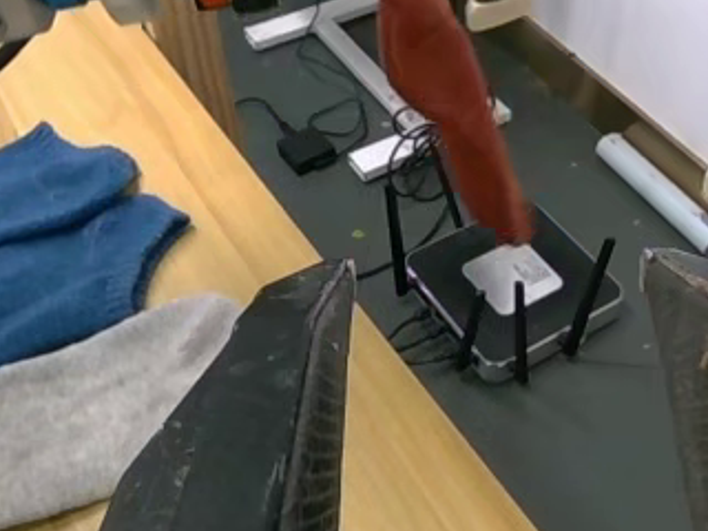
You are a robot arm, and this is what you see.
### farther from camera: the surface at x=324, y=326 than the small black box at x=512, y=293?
Nope

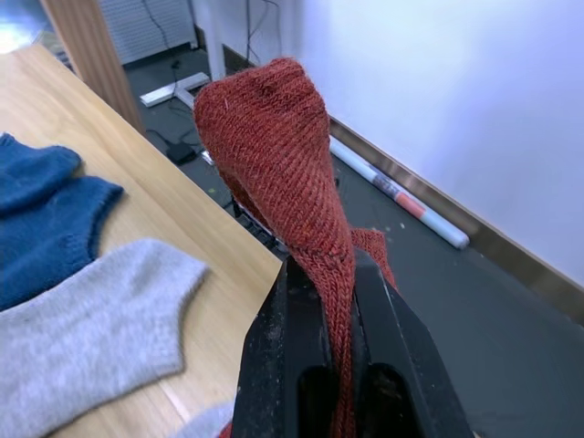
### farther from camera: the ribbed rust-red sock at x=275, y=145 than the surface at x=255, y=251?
Nope

